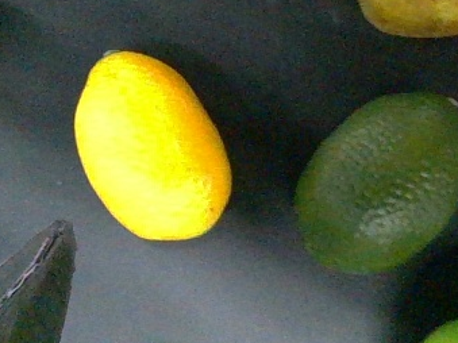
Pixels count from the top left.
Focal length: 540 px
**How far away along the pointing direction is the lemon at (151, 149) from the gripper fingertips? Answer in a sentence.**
Only counting the approach direction, the lemon at (151, 149) is forward of the fingertip plane by 9 cm.

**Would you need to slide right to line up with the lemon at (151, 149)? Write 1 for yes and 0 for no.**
0

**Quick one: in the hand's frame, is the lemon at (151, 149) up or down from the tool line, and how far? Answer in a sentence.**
In the gripper frame, the vertical correction needed to align with the lemon at (151, 149) is 4 cm down.

